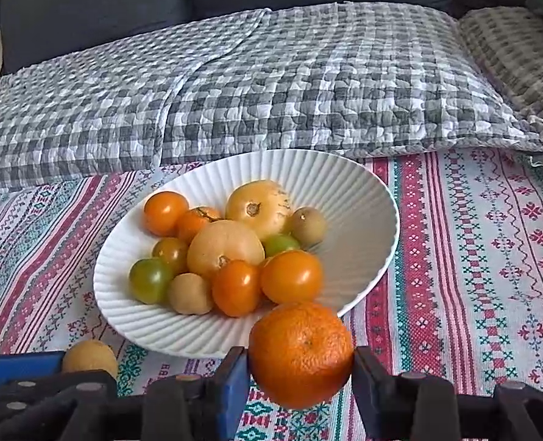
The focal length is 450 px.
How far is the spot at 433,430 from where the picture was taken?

From where the picture was taken, the spot at 433,430 is about 0.070 meters away.

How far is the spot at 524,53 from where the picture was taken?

From where the picture was taken, the spot at 524,53 is about 0.494 meters away.

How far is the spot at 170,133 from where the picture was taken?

From where the picture was taken, the spot at 170,133 is about 0.479 meters away.

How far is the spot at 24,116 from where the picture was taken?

From where the picture was taken, the spot at 24,116 is about 0.577 meters away.

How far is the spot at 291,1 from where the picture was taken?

From where the picture was taken, the spot at 291,1 is about 0.830 meters away.

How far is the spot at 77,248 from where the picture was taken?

From where the picture was taken, the spot at 77,248 is about 0.403 meters away.

